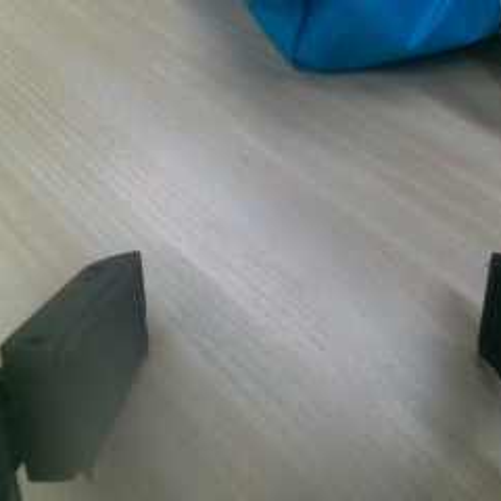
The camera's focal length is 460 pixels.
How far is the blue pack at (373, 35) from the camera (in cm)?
12.8
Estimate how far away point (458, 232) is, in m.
0.117
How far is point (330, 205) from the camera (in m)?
0.120
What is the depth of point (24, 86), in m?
0.137
